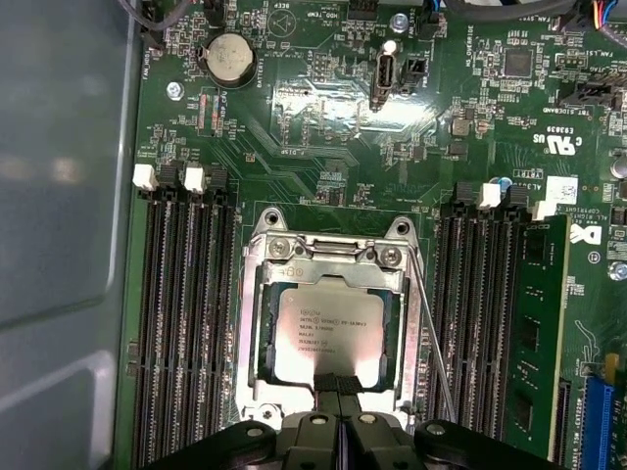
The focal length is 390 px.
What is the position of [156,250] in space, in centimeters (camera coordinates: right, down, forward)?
(-6.7, 0.4, 16.5)

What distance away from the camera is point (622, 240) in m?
0.163

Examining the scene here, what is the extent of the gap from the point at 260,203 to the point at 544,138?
0.125 meters

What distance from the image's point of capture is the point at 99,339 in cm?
15.6

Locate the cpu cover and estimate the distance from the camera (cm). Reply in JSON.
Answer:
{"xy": [262, 323], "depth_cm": 16.4}

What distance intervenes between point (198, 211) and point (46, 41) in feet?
0.246

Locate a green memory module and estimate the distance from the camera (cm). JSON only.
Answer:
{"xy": [533, 323], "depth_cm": 14.6}

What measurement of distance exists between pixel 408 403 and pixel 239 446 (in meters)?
0.091

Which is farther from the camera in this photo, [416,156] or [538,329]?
[416,156]

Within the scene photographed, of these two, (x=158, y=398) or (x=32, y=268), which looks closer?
(x=32, y=268)

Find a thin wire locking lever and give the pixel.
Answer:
[433, 339]

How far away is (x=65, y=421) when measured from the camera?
0.471 feet

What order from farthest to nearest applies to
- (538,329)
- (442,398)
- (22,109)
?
1. (442,398)
2. (538,329)
3. (22,109)

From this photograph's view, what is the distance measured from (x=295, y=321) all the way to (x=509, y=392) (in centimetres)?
9.3

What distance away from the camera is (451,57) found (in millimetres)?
165

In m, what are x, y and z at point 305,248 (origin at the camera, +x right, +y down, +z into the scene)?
(-0.003, 0.003, 0.161)

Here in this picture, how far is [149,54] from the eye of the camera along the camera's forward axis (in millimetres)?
169

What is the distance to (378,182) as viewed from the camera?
166mm

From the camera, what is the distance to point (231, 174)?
168 millimetres

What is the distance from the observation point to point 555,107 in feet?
0.537
